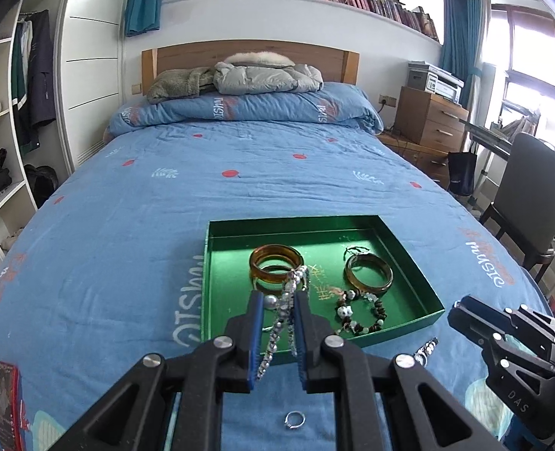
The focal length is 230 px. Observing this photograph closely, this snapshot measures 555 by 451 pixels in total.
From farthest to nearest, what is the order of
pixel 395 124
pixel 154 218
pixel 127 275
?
pixel 395 124
pixel 154 218
pixel 127 275

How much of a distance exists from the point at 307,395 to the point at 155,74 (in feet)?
6.138

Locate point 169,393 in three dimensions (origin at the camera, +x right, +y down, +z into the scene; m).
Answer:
(-0.035, 0.054, 0.055)

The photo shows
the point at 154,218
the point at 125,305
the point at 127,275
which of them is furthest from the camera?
the point at 154,218

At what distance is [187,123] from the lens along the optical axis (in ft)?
3.435

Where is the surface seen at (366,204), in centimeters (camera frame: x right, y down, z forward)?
(20.1, -4.8, 50.4)

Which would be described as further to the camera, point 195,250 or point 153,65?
point 153,65

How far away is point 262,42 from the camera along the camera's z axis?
4.032 feet

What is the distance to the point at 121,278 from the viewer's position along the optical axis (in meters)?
0.282

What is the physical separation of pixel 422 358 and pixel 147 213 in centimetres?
51.4

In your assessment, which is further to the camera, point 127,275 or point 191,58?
point 191,58

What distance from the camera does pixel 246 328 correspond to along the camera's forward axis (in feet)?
0.267

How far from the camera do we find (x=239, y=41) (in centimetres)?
120.9

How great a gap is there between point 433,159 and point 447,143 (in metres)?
0.198

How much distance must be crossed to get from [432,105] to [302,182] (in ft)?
4.845

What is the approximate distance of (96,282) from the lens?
268 millimetres

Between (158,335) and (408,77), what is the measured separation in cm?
221.2

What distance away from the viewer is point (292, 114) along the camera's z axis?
1.123 metres

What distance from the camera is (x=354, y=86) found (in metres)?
1.354

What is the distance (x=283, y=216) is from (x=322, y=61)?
4.900ft

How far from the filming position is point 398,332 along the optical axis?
228 millimetres

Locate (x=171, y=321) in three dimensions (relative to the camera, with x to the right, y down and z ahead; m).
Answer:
(-0.127, 0.113, 0.241)
